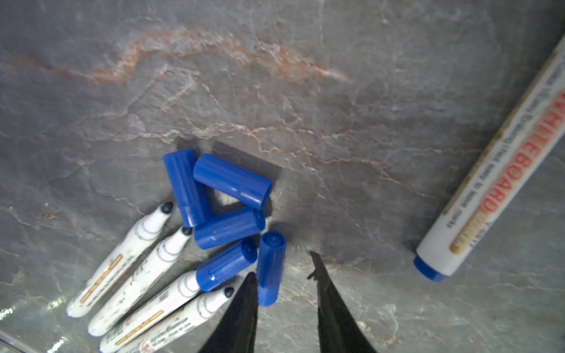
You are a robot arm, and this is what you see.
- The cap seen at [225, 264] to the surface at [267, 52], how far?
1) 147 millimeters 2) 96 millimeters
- 2)
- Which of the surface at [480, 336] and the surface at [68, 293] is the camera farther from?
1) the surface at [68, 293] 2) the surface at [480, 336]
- 1)
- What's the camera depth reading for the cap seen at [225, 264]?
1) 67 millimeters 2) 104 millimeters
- 2)
